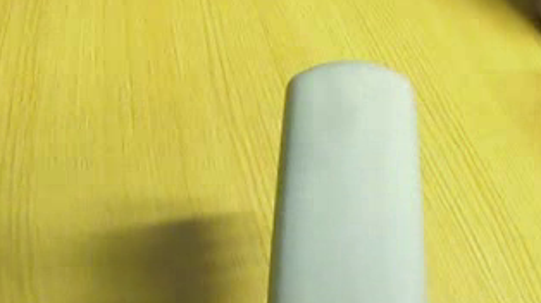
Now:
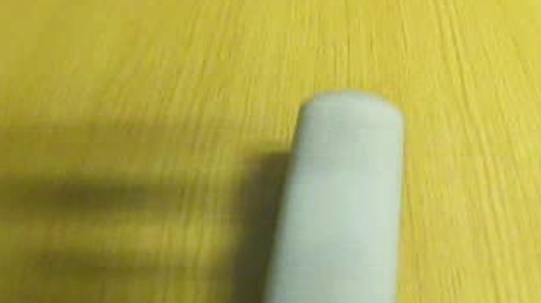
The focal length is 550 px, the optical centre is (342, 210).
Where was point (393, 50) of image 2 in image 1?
[174, 78]
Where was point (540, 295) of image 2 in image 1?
hidden
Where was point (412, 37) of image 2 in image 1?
[190, 63]
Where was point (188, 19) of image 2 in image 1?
out of view
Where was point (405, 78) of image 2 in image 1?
[187, 103]
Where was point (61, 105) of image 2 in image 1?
out of view
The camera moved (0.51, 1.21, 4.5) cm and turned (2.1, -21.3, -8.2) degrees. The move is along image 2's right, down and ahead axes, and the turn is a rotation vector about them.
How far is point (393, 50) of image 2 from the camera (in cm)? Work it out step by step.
Match in image 1: (174, 78)
Lens distortion: too large to triangulate
Estimated depth ≈ 26.2 cm
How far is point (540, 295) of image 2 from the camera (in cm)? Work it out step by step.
Match in image 1: hidden, so can't triangulate
Estimated depth ≈ 19.1 cm
